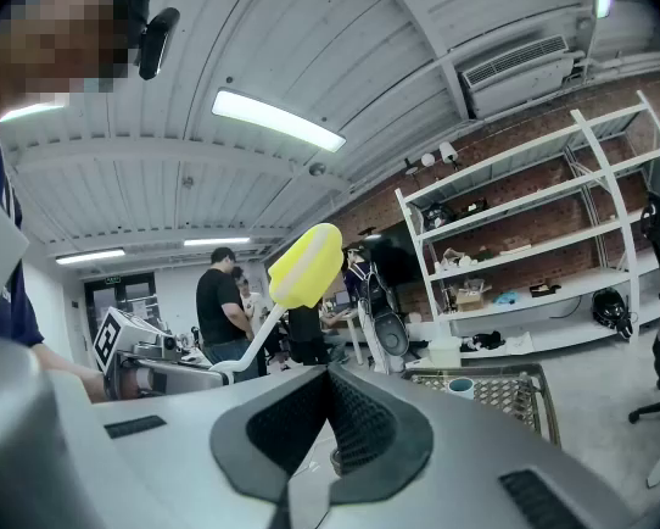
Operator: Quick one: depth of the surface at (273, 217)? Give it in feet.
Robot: 11.3ft
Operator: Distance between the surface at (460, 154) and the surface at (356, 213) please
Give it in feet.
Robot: 5.5ft
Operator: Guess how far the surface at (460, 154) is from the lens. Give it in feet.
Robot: 5.7ft
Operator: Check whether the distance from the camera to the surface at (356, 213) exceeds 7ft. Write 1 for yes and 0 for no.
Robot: 1
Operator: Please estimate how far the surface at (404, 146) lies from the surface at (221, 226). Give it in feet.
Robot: 10.9ft
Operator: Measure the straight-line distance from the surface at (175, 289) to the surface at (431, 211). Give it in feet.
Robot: 16.6ft
